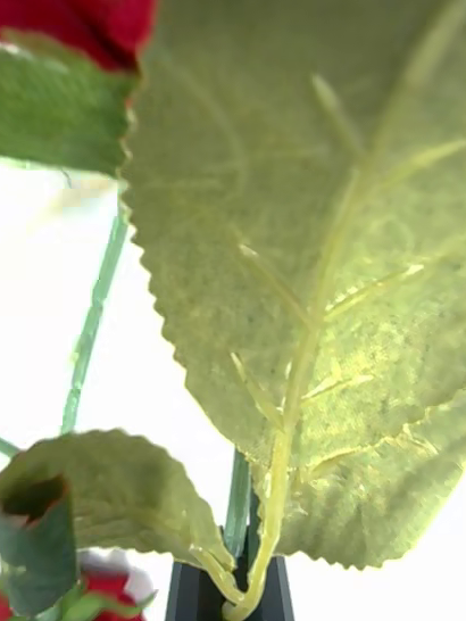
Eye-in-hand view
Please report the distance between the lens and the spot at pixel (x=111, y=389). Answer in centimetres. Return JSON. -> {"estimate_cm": 17.8}
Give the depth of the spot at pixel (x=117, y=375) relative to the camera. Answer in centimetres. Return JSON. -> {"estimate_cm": 17.5}
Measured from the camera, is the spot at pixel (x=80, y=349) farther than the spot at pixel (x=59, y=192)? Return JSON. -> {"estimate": true}
